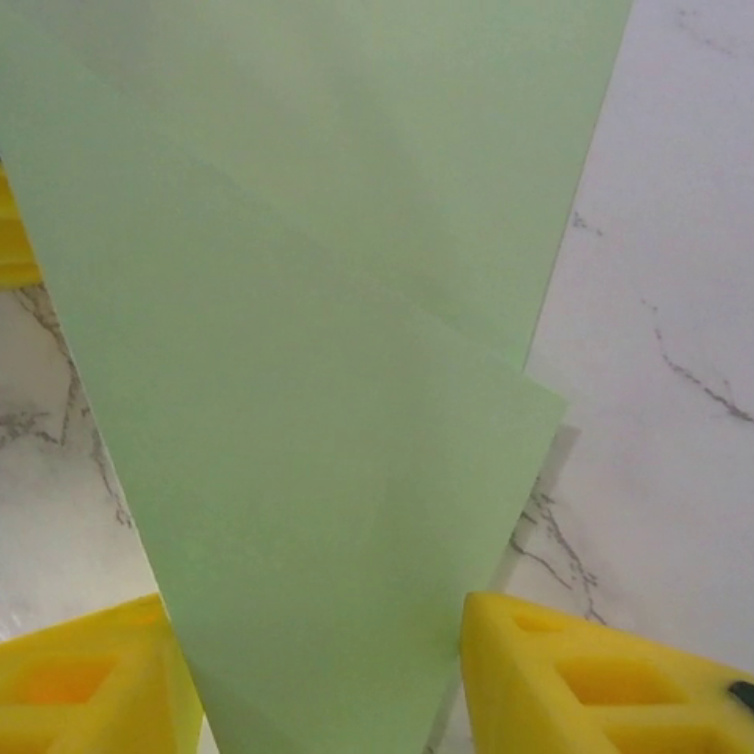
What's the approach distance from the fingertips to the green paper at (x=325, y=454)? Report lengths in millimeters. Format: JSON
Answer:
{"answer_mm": 13}
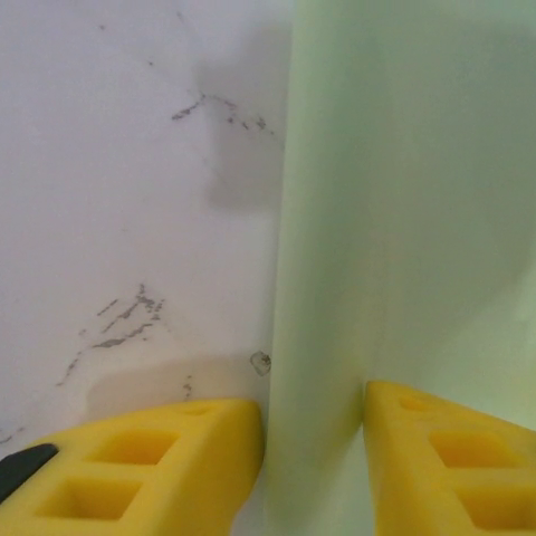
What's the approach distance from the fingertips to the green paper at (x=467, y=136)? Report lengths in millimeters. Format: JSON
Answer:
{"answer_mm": 21}
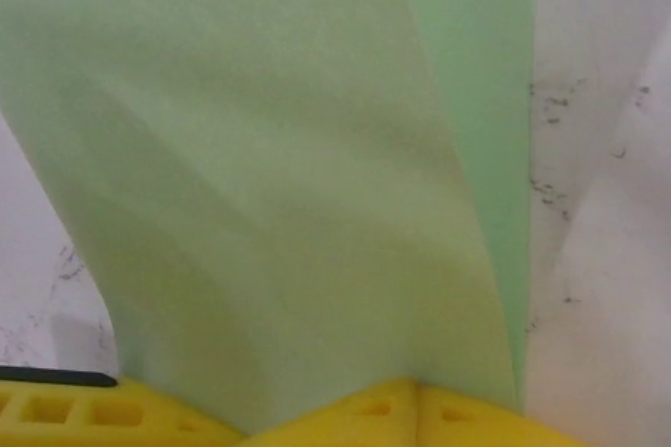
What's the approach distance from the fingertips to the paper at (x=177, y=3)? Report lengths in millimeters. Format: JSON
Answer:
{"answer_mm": 19}
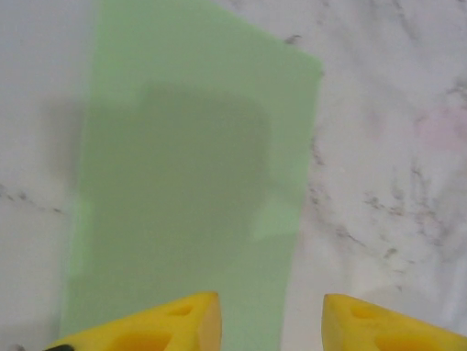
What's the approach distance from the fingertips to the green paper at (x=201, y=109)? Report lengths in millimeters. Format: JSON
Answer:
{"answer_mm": 59}
